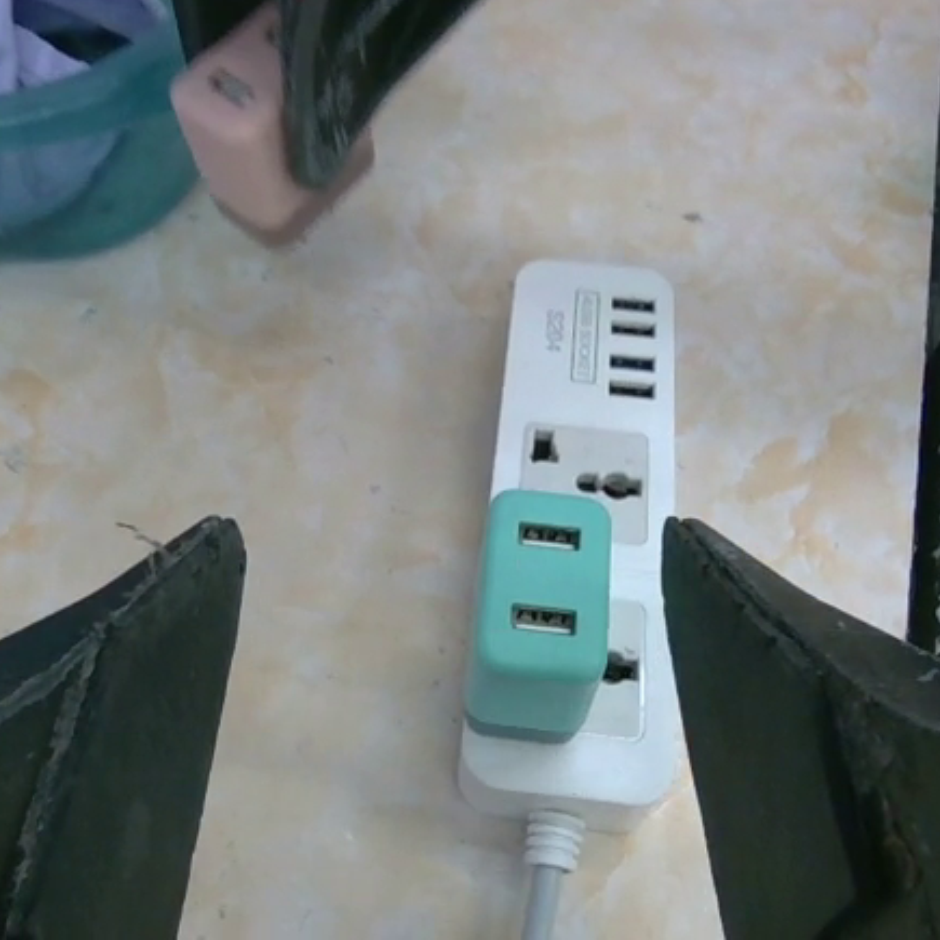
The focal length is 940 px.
Which side of the pink plug at pixel (243, 130), left or right in the camera view, faces away from the socket at pixel (593, 390)?
left
If this photo were rotated 180 degrees, which side would the pink plug at pixel (243, 130) be on, left or right?
right
